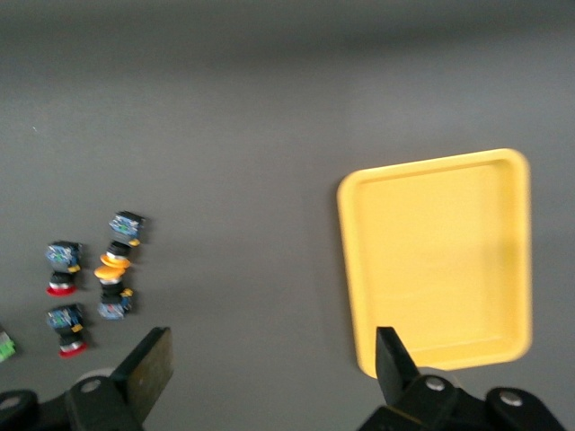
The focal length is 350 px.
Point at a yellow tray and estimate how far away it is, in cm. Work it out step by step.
Pixel: (436, 231)
Endpoints: (347, 274), (529, 252)
Apparent size = √((529 − 347)² + (274 − 252)²) = 183 px
Physical size ≈ 26.9 cm
Distance from the camera = focal length × physical size ÷ apparent size = 350 × 26.9 ÷ 183 = 51.4 cm
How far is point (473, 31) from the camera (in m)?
0.473
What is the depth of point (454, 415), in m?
0.095
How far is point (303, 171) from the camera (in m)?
0.512
